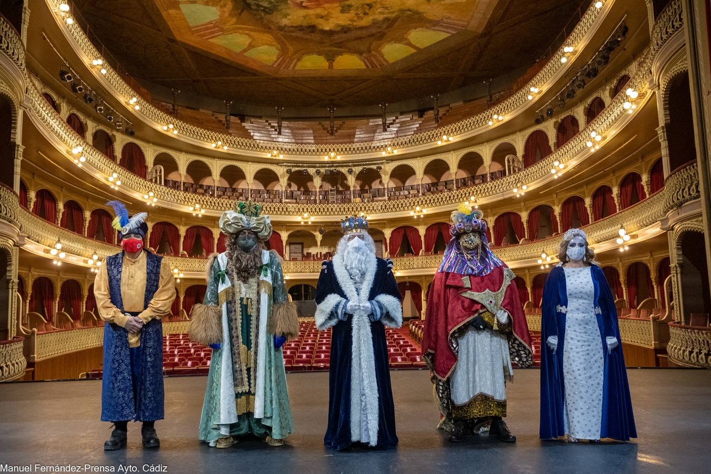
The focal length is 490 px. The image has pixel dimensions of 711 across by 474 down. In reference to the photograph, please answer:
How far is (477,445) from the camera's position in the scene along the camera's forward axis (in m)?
3.56

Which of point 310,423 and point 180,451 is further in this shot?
point 310,423

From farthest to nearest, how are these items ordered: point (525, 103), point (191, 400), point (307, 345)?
point (525, 103) > point (307, 345) > point (191, 400)

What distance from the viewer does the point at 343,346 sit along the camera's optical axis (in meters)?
3.66

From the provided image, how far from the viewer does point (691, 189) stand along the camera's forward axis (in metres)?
8.51

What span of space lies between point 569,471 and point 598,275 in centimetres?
151

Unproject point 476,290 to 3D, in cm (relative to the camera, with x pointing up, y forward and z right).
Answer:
(-42, 390, 96)

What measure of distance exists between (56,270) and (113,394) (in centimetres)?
1405

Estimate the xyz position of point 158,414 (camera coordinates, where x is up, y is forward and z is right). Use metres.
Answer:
(-1.29, 3.60, -1.44)

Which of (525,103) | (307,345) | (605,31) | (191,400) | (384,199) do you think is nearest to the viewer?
(191,400)

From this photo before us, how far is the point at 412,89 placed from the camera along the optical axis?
966 inches

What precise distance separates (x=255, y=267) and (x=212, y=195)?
1872 centimetres

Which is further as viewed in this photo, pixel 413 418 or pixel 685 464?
pixel 413 418

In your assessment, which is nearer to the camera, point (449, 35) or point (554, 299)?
point (554, 299)

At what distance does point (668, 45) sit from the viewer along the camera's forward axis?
8523 millimetres

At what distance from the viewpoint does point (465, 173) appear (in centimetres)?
2344

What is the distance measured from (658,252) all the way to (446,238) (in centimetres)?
926

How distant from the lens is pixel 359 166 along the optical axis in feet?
75.9

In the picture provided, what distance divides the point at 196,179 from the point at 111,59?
6300 millimetres

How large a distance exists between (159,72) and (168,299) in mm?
21494

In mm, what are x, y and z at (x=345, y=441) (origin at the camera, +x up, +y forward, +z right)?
(-1434, 3469, -68)

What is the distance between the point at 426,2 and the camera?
17.3m

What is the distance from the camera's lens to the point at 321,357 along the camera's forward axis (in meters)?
9.57
